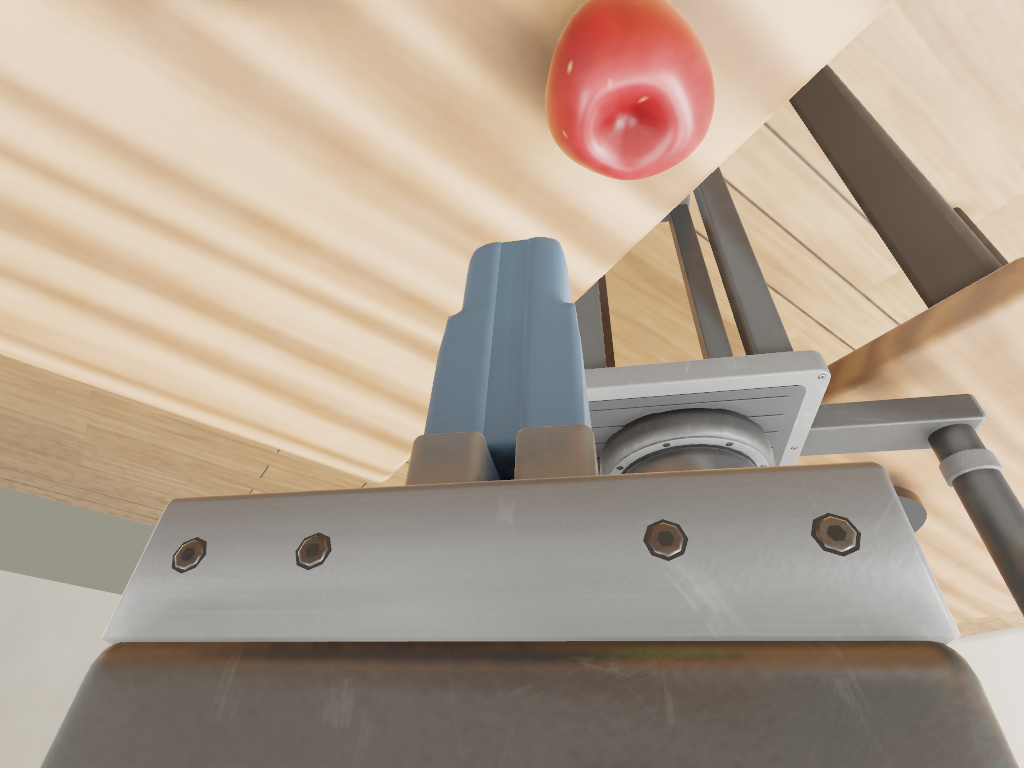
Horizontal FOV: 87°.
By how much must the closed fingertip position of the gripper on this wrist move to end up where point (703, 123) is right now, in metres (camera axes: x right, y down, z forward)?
(0.062, -0.071, 0.057)

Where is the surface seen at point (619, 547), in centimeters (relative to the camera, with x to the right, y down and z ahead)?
(1.2, 1.9, 6.1)

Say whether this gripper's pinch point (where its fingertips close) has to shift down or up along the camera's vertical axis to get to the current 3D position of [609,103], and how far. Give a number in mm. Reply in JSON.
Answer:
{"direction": "up", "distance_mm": 76}

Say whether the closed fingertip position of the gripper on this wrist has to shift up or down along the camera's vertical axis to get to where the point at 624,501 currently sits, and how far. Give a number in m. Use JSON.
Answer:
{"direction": "down", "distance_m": 0.033}

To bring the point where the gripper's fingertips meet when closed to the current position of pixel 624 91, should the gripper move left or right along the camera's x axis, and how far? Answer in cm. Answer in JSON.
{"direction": "right", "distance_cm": 3.3}

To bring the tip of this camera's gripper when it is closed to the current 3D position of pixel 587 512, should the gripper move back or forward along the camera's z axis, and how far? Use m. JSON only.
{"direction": "back", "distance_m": 0.065}

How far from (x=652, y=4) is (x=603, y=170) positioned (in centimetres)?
5.3

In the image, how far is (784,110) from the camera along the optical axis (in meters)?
1.102

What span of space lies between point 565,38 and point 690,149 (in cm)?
5.7

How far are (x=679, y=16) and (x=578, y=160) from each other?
0.055 m

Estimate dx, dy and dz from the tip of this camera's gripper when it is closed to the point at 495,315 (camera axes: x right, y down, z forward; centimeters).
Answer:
(-0.7, 0.6, -2.9)

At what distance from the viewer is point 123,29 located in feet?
0.742

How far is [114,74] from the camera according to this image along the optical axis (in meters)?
0.240

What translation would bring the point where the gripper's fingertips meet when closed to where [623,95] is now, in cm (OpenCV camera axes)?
(3.3, -7.7, 5.1)

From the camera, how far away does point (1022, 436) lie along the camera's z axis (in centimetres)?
55.6

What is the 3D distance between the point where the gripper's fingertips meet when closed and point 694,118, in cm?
10.6

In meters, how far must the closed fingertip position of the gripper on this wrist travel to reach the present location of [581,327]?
0.325

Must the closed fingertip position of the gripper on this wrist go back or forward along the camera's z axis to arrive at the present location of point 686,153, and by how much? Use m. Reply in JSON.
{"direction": "forward", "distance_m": 0.063}

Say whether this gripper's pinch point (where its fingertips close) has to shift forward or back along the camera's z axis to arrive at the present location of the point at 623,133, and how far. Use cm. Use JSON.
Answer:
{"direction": "forward", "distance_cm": 6.6}

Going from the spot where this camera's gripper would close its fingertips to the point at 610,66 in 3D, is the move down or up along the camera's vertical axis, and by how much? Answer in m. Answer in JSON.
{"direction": "up", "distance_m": 0.084}
